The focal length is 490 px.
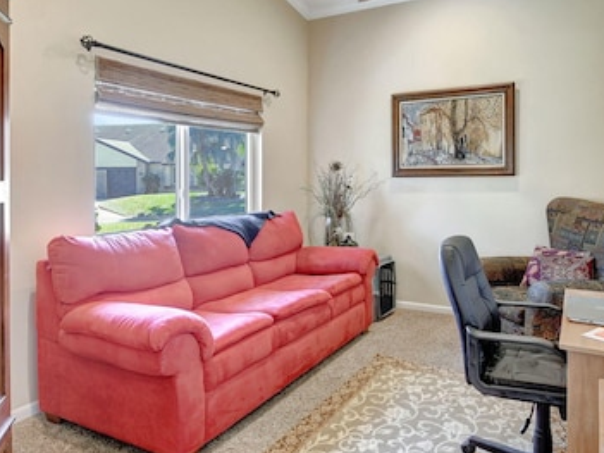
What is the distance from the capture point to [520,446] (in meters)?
2.52

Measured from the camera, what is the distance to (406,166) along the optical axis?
4763 mm

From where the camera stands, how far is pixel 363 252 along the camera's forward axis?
411 centimetres

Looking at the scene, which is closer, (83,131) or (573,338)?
(573,338)

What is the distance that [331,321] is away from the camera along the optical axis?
3561mm

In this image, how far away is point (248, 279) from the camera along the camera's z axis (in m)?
3.69

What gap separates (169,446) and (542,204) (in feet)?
11.5

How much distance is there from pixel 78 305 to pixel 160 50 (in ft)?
6.24

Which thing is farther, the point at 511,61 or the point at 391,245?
the point at 391,245

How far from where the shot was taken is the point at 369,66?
16.0ft

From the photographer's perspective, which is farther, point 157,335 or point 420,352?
point 420,352

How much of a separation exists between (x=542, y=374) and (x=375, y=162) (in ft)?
10.2

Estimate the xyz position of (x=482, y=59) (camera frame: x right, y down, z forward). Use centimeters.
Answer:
(166, -155, 433)

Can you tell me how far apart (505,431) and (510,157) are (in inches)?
96.9

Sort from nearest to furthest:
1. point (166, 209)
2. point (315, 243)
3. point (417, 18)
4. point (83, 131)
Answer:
point (83, 131) < point (166, 209) < point (417, 18) < point (315, 243)

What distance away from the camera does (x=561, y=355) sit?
2219 millimetres

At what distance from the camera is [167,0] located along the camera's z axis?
11.4 ft

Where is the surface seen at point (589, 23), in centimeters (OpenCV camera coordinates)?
(240, -171, 390)

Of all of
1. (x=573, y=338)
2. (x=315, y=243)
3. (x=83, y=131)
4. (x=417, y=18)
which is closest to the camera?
(x=573, y=338)

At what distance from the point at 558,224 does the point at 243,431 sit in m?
2.95

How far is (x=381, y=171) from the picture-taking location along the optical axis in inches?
194

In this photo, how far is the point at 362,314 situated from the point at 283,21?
2.98m

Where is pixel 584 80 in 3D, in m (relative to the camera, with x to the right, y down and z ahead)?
(2.37, -1.24, 3.97)
